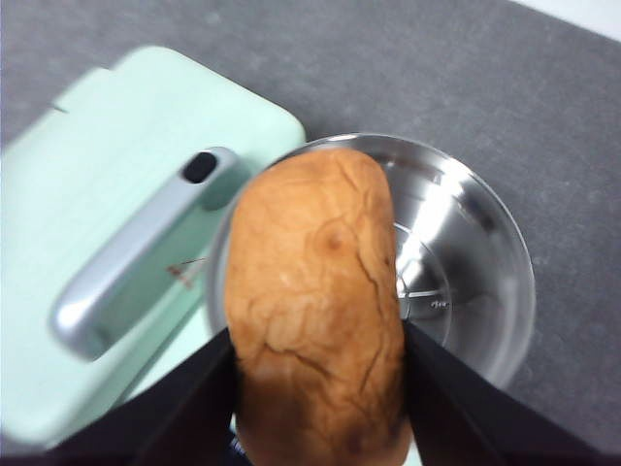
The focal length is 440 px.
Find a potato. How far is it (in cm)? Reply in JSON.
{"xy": [320, 306], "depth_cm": 10.2}
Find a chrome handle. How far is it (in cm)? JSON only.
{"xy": [131, 263], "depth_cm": 23.0}
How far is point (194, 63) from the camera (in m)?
0.339
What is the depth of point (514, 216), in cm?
37.6
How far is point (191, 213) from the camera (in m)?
0.271
